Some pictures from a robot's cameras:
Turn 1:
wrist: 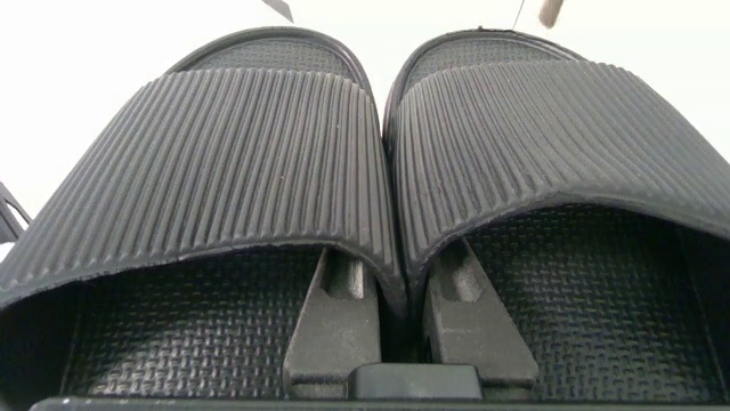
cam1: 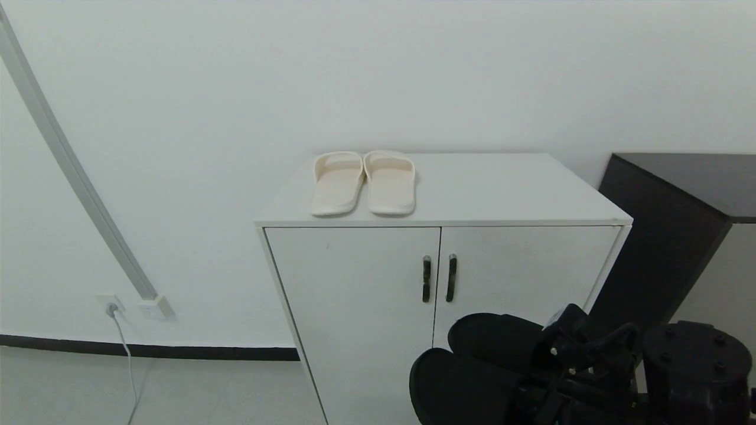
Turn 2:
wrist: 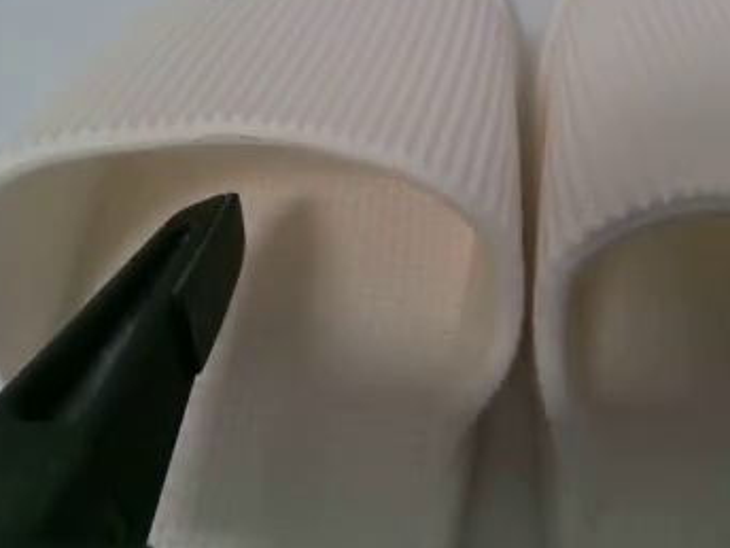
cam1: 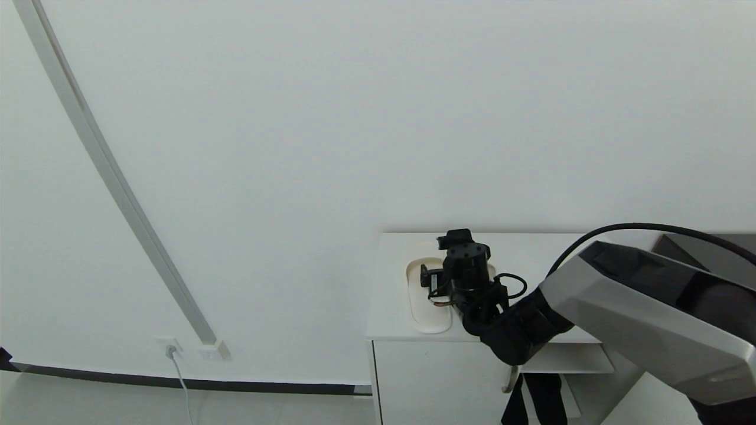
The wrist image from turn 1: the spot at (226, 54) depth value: 17 centimetres
